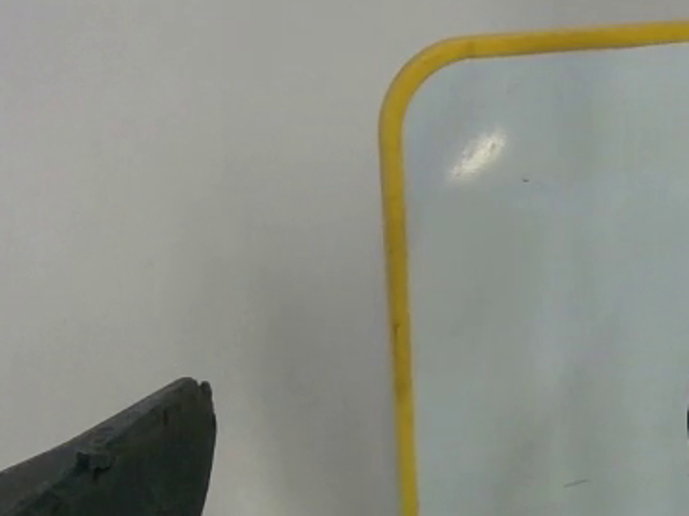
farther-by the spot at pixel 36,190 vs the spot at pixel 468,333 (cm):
22
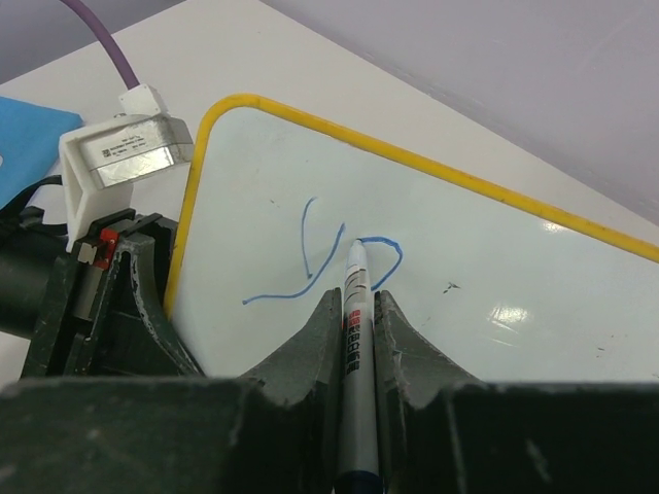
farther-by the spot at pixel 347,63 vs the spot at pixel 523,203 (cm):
43
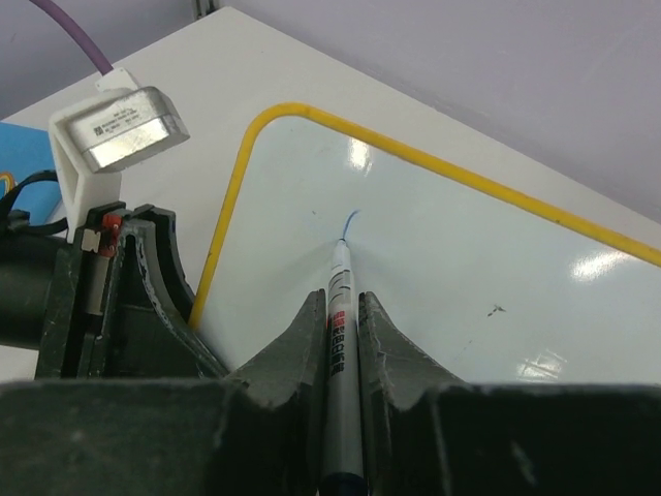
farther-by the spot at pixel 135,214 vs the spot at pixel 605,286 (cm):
4
